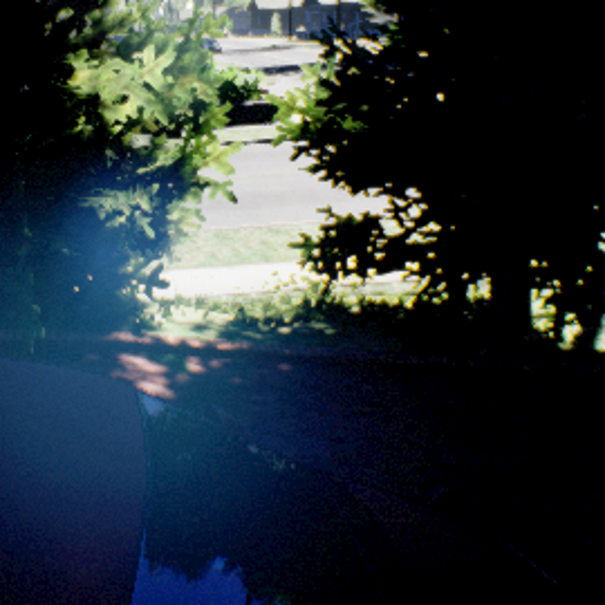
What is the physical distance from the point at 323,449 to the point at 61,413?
11.4 feet

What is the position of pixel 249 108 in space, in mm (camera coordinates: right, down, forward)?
(-1822, -6728, 24417)

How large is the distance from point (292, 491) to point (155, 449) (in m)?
0.69

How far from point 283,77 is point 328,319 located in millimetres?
35926

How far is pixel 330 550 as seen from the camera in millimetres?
2974

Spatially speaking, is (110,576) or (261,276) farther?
(261,276)

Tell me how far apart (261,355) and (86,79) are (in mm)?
3052

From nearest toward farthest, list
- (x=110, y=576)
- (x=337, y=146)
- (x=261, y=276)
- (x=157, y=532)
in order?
(x=110, y=576) → (x=157, y=532) → (x=337, y=146) → (x=261, y=276)

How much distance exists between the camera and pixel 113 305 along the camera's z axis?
6373 mm

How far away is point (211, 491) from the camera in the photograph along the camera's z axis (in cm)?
272

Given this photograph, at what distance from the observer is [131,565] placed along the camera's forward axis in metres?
2.16

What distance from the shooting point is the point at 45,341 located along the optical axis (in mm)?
6481

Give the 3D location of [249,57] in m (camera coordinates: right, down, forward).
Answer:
(-4.62, -22.00, 62.24)

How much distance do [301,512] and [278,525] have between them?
24cm

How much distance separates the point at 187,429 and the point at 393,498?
1.11m

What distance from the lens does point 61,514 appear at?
2.18 metres

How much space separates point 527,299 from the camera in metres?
9.16

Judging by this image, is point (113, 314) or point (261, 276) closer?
point (113, 314)

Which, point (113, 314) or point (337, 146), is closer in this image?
point (113, 314)

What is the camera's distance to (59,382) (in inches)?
112

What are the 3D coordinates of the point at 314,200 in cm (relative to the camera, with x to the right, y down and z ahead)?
(20, -215, 1513)

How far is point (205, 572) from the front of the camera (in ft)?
7.69

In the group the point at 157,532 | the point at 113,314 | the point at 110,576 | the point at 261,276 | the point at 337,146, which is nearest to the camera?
the point at 110,576
